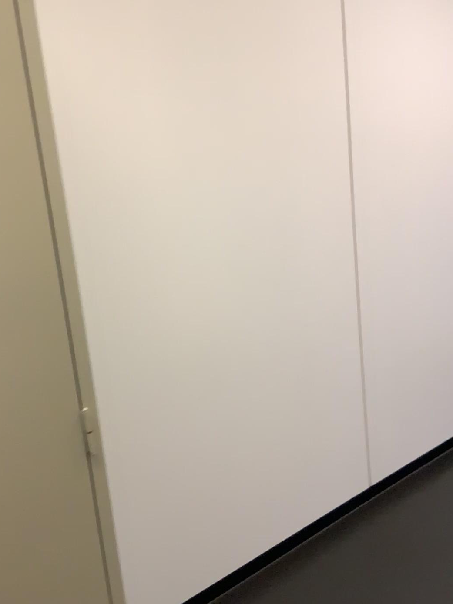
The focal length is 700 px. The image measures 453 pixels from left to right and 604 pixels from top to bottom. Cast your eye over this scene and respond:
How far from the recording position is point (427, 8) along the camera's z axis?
2.59m

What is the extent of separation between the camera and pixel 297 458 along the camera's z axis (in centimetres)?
243

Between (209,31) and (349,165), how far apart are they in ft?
2.37

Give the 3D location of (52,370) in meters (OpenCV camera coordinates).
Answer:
(-0.30, 0.12, 1.19)

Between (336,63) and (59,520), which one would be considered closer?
(59,520)

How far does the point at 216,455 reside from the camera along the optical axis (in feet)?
7.12

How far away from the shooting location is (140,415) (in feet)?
6.43

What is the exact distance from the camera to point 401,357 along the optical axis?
2762 mm

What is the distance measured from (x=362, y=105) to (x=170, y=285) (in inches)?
39.3

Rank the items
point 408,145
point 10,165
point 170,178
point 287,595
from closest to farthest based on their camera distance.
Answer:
point 10,165
point 170,178
point 287,595
point 408,145

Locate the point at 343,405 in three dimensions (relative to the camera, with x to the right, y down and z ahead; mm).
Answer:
(422, 377, 2562)

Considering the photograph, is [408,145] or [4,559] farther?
[408,145]

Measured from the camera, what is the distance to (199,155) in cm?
198

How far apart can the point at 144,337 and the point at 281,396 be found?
2.01 feet

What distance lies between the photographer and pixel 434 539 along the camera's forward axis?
244 centimetres

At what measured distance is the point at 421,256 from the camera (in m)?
2.76

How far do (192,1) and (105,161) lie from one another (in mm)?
530

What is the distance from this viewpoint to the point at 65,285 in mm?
1187

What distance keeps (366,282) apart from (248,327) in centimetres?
58

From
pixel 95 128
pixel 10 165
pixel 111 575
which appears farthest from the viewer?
pixel 95 128

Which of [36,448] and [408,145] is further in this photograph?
[408,145]

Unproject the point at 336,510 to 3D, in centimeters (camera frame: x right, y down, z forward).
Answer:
(40, 76, 259)

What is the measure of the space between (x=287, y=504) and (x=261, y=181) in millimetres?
1107
